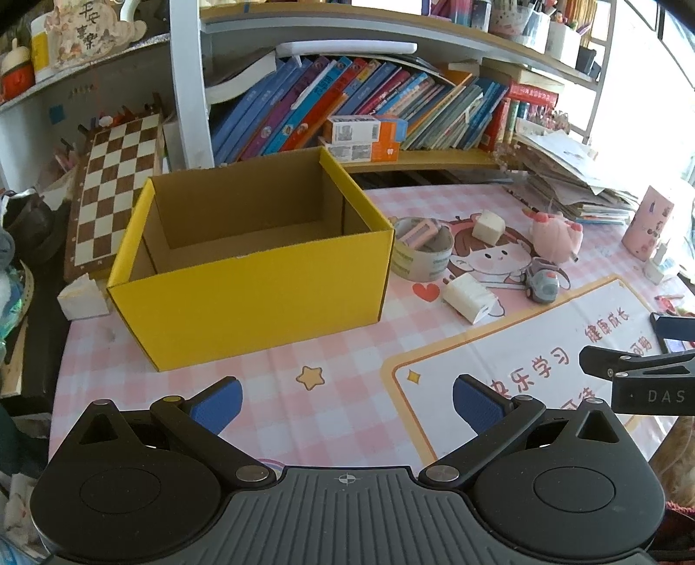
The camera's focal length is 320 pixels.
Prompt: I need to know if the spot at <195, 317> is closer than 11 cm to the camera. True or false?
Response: False

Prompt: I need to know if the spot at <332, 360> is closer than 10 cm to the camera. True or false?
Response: False

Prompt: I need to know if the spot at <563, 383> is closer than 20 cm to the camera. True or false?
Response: False

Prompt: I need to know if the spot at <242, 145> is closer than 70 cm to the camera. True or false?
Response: True

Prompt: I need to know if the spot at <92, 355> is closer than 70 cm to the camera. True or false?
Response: True

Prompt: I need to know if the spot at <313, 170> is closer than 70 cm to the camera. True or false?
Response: True

